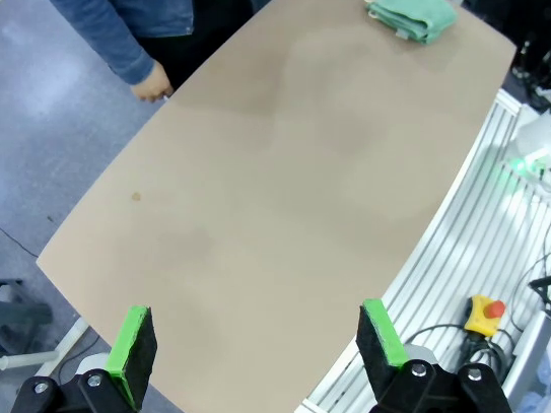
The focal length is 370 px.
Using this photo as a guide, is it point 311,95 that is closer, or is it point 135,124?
point 311,95

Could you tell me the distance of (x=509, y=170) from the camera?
2.817 feet

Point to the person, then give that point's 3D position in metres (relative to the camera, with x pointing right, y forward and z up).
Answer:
(151, 85), at (-0.267, 0.743, 0.264)

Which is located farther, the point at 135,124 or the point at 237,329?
the point at 135,124

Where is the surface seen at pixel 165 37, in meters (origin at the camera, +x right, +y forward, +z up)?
(-0.246, 0.754, 0.388)

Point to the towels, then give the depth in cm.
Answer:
(410, 7), 80.6 cm

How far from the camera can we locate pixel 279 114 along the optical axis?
0.753 m

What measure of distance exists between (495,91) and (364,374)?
738 millimetres

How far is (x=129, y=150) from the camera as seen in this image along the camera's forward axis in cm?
74.0

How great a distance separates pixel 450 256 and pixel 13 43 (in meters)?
2.883

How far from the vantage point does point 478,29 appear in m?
0.827

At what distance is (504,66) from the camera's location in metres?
0.793

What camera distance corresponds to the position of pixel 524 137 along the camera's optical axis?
835 mm

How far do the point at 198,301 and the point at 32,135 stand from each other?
176.0cm

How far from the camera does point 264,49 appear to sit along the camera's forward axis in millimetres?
803

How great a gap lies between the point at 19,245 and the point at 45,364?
0.637m

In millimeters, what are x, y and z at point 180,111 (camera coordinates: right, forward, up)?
(-205, 762, 207)

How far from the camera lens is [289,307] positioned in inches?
25.40
